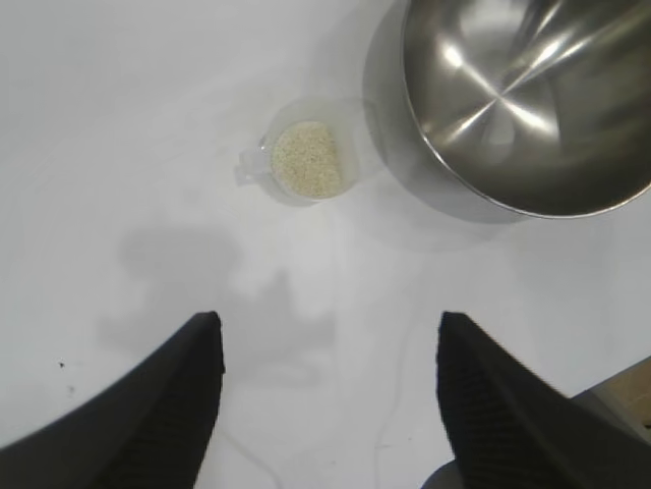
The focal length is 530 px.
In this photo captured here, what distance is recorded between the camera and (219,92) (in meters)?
0.418

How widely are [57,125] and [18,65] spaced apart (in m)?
0.053

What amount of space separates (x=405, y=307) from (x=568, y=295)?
0.142m

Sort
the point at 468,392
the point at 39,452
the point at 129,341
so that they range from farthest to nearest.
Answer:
the point at 129,341, the point at 468,392, the point at 39,452

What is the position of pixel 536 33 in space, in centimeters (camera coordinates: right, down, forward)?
(17.1, -16.5, 44.3)

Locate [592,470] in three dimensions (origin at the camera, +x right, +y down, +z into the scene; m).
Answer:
(0.031, 0.029, 0.063)

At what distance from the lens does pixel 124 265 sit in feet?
1.313

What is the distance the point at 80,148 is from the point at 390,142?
24.1cm

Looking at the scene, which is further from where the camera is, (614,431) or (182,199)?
(182,199)

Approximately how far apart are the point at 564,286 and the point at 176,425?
0.420 metres

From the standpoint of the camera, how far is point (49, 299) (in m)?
0.392

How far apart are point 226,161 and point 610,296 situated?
0.342 metres

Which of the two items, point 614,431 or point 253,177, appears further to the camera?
point 253,177

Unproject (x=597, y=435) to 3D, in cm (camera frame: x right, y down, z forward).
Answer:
(3.7, 2.8, 7.4)

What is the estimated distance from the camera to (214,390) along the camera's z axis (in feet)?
0.372

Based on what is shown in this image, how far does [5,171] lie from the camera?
0.393 m

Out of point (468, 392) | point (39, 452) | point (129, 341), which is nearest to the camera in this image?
point (39, 452)

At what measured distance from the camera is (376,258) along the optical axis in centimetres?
42.7

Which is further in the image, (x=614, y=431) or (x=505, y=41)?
(x=505, y=41)

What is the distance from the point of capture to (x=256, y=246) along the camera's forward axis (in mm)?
415

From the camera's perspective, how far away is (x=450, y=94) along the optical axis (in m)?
0.440

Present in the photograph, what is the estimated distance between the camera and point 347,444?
414 millimetres

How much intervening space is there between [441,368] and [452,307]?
325mm
